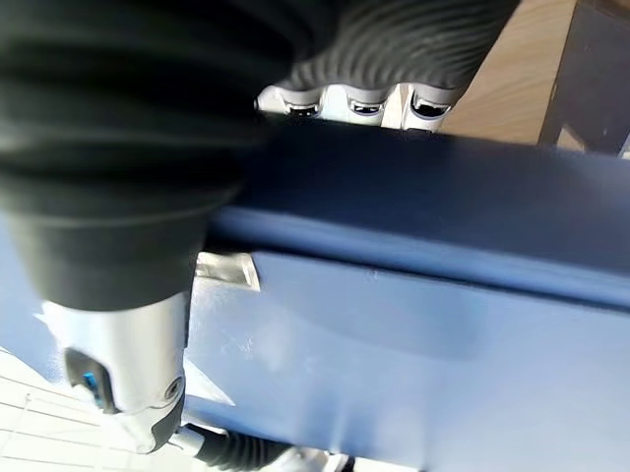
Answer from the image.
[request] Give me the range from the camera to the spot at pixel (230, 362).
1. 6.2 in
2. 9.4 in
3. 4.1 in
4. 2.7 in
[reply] 1. 6.2 in
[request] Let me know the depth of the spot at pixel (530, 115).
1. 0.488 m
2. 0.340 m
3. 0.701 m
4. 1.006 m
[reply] 3. 0.701 m
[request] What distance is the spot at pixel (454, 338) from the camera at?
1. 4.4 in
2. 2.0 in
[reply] 1. 4.4 in
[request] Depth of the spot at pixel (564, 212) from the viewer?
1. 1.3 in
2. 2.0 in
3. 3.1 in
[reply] 3. 3.1 in
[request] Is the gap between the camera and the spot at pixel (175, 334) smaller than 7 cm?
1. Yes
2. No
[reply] 2. No
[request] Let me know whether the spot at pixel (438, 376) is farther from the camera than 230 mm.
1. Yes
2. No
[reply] 2. No
